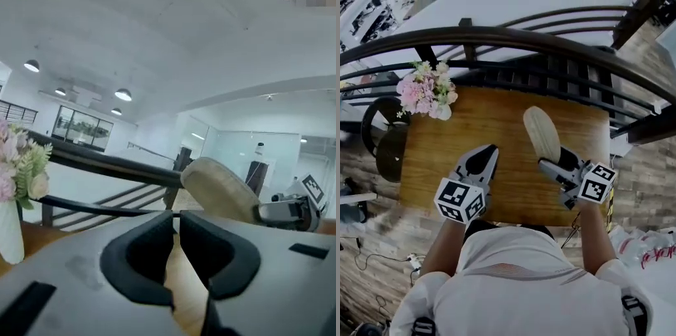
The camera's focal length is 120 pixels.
Q1. The surface at (260, 178) is how far from the camera?
A1. 1.05 meters

Q2. The surface at (79, 72) is how far from the camera?
A2. 3.38 meters

Q3. The surface at (80, 165) is how far from the camera?
A3. 0.39 meters

Q4. The surface at (86, 76) is how far from the camera?
A4. 3.59 meters

Q5. The surface at (209, 103) is how far from the camera?
A5. 1.95 meters

